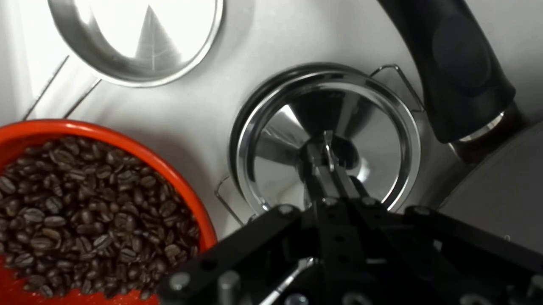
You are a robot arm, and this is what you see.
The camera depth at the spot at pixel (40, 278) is 21.2 cm.
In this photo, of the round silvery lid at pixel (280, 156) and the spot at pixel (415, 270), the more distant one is the round silvery lid at pixel (280, 156).
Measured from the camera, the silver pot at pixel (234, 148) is 18.3 cm away.
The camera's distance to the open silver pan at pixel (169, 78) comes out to 18.3 cm.
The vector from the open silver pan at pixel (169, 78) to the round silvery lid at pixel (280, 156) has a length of 8.0 cm.
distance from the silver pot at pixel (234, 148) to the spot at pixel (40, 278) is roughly 16.4 cm
